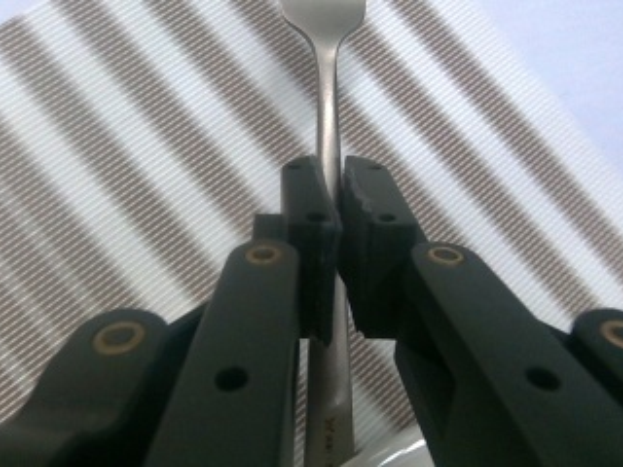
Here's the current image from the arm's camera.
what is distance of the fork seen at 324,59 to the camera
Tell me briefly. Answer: Roughly 12 cm from the viewpoint.
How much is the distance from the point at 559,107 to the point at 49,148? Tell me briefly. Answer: Roughly 17 cm.
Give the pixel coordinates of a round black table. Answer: There isn't a round black table in this view.
